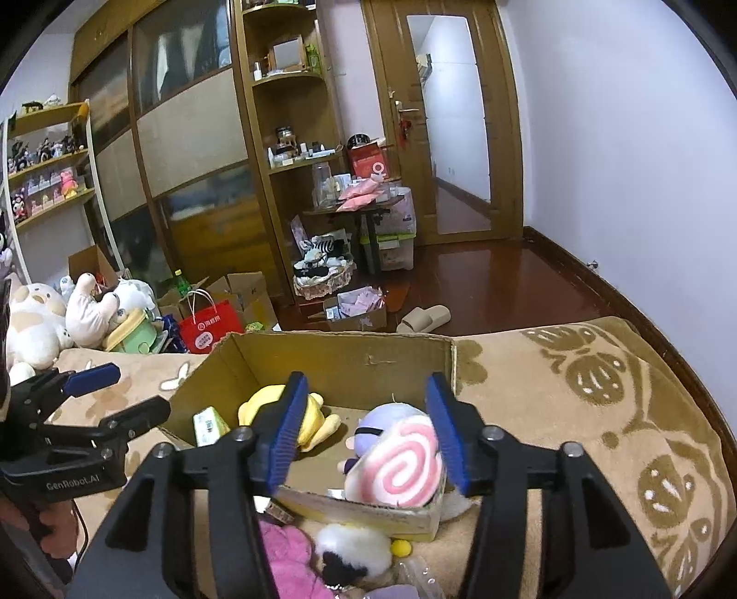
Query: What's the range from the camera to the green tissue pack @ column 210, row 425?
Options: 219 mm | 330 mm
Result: 219 mm
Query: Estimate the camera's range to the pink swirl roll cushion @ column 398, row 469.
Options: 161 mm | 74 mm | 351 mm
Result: 161 mm
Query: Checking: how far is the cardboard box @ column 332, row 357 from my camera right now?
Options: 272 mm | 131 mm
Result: 272 mm
